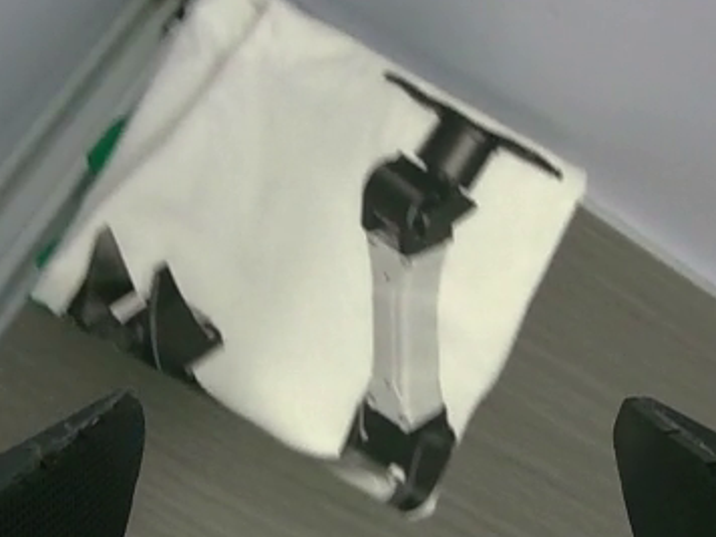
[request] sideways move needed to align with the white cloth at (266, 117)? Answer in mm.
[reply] left 67
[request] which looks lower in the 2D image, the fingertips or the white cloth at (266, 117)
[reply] the fingertips
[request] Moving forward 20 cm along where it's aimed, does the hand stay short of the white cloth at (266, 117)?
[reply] yes
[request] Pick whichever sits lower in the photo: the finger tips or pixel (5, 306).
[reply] the finger tips
